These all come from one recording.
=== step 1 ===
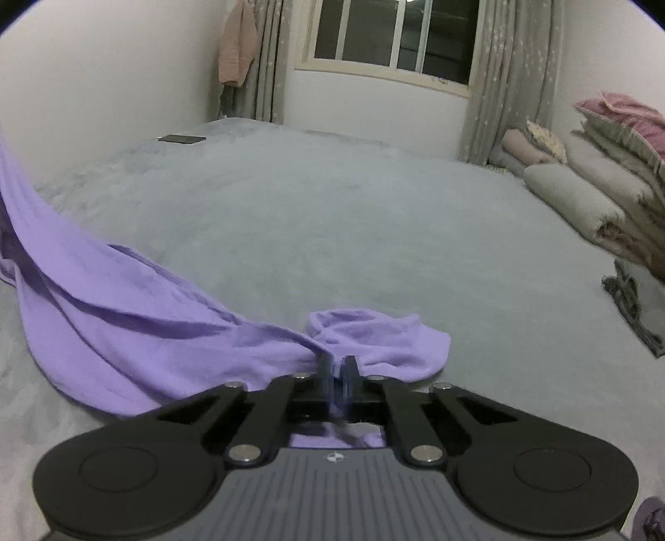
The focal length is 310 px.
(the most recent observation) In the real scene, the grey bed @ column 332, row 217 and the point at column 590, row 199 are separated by 760 mm, point to point.
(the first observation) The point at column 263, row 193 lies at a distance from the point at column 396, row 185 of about 302 mm.
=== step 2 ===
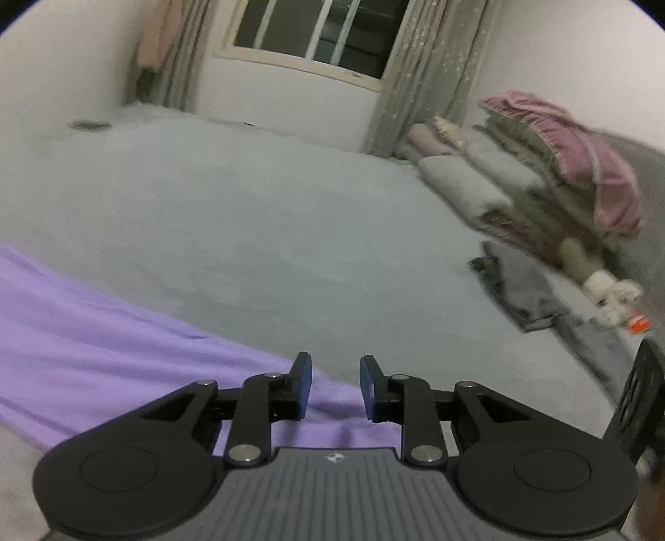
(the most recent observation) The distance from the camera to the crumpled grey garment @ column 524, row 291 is 438 mm.
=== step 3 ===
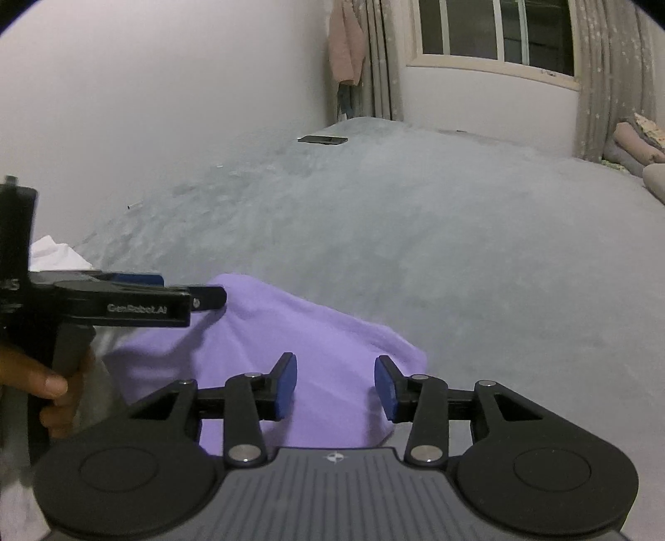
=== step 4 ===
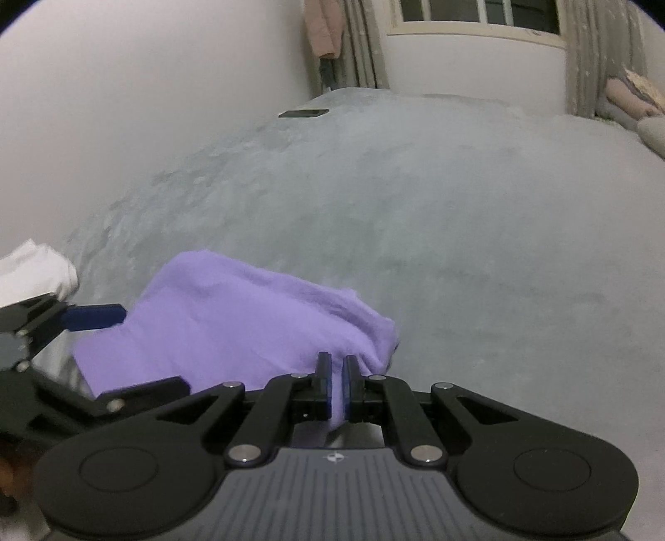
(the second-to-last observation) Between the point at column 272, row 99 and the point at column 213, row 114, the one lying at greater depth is the point at column 272, row 99.
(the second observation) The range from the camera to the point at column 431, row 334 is 313 mm.
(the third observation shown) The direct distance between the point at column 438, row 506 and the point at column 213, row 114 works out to 1708 mm.
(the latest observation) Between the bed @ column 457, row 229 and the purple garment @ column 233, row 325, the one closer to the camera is the purple garment.
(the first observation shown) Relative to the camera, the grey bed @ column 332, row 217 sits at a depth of 416 mm.
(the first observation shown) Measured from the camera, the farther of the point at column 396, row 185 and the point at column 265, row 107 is the point at column 265, row 107.
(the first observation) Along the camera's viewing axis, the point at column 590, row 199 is 615 mm out.
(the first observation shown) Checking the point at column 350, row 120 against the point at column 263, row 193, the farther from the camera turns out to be the point at column 350, row 120.
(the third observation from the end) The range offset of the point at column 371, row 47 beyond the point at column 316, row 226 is 1562 mm.
